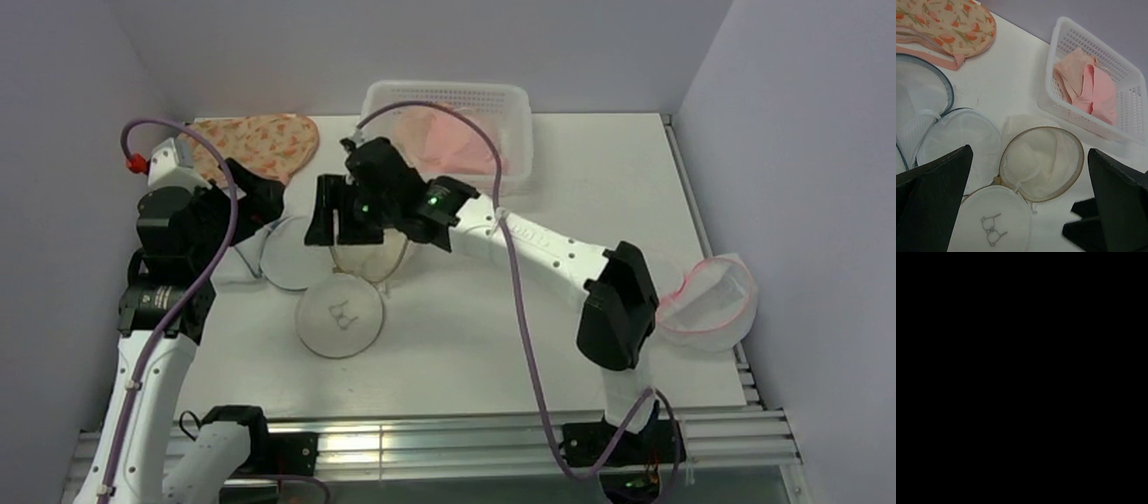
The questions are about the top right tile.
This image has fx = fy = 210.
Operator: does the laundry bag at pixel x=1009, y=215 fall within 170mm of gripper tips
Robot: Nope.
